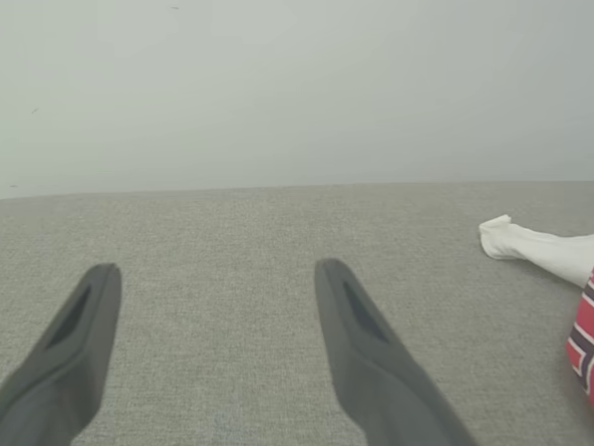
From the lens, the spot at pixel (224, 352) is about 27.5 centimetres away.
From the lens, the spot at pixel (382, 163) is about 70.0 centimetres away.
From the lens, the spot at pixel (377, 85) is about 65.2 centimetres away.
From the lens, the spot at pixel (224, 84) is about 63.8 centimetres away.
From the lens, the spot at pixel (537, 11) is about 62.4 centimetres away.
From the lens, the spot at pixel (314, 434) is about 23.1 centimetres away.
